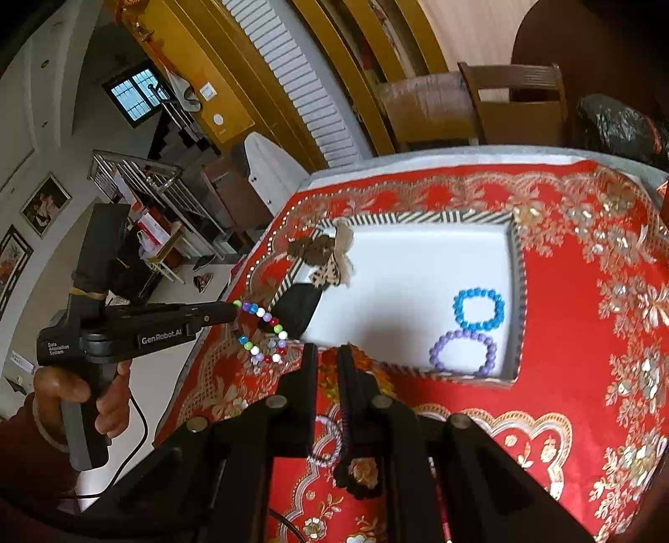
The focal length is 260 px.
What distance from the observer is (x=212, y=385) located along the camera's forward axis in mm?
382

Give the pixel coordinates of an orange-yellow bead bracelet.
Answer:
(360, 368)

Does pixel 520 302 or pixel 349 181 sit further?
pixel 349 181

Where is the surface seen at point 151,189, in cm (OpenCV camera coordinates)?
(-188.5, -105.4, 221.0)

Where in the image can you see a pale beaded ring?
[326, 443]

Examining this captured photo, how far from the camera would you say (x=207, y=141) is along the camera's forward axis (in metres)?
3.052

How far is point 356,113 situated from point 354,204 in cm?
90.1

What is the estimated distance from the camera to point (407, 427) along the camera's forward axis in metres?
0.066

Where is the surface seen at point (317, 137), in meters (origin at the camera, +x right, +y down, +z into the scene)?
(-0.027, -0.719, 1.097)

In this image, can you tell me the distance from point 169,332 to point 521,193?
51.1cm

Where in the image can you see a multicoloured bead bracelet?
[264,330]

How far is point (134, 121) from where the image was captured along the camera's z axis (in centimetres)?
296.5

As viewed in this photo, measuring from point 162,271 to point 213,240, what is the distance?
100.5 centimetres

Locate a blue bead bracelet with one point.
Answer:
[479, 308]

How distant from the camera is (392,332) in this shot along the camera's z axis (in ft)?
0.979

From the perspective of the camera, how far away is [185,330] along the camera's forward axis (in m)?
0.156

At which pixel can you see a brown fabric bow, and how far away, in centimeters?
[335,257], 38.6 centimeters

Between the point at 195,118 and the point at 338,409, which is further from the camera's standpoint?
the point at 195,118

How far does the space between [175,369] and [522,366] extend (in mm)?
2187

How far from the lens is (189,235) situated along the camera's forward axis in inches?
95.97

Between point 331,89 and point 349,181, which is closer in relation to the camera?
point 349,181

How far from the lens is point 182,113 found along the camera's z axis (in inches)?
105.48
